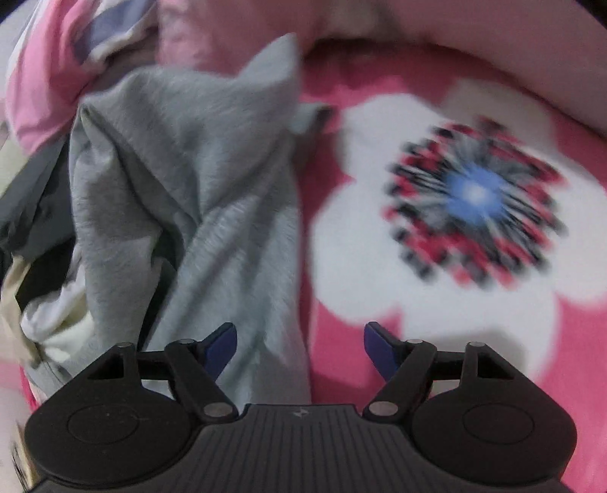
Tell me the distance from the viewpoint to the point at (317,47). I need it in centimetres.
25.0
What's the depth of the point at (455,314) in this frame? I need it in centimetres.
12.9
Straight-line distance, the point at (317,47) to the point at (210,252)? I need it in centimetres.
25.8
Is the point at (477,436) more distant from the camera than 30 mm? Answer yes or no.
yes
